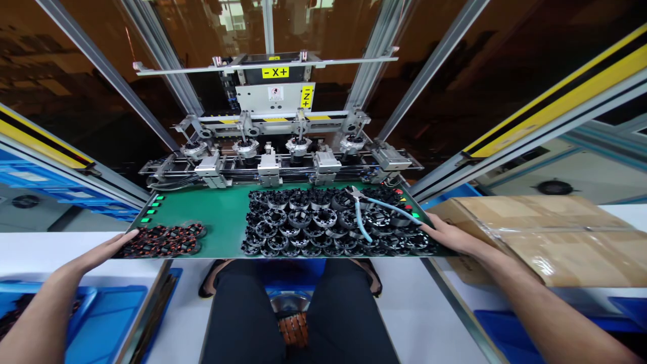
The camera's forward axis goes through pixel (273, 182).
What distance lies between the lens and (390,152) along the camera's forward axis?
0.471 meters

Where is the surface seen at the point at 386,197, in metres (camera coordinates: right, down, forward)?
(0.275, 0.049, 0.389)

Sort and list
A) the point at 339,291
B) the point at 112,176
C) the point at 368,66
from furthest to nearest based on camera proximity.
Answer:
the point at 368,66, the point at 112,176, the point at 339,291

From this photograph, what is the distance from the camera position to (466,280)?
0.427 metres

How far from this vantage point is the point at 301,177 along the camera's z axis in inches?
24.49

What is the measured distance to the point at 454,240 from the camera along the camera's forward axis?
0.380m

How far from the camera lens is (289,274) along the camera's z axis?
0.998 m

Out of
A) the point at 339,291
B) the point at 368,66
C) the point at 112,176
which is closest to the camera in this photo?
the point at 339,291

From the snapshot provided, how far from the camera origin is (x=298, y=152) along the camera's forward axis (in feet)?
1.809

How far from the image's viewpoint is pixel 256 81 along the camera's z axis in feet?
1.663

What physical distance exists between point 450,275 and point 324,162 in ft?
1.817

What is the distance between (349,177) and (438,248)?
343 millimetres

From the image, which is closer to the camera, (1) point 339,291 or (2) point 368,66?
(1) point 339,291

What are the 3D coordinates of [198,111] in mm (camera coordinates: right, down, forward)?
(-491, -618, 1052)

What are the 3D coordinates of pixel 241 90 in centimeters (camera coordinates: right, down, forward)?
(-10.0, -38.3, 49.9)

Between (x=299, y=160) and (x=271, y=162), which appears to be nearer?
(x=271, y=162)

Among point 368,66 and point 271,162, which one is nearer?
point 271,162

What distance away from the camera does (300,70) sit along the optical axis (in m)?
0.486

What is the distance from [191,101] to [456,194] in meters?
1.879

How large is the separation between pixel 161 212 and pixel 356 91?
4.261 feet

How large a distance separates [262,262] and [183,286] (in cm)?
48.6

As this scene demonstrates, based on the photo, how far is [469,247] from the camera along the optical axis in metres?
0.360

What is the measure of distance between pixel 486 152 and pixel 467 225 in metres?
0.250
